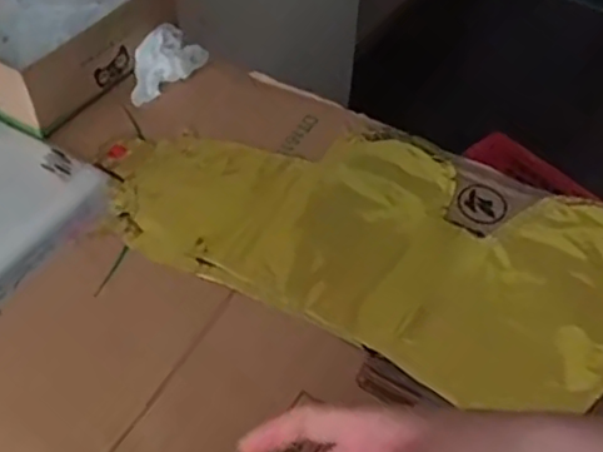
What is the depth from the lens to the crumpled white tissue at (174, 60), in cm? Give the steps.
Edge pixels: (131, 101), (208, 53)
Actual size parallel to the image plane: about 8.1 cm
Size in the image = sqrt((208 - 131)^2 + (101 - 53)^2) = 91 px
Focal length: about 750 px
Depth = focal length * actual size / size in the image = 750 * 8.1 / 91 = 66.8 cm
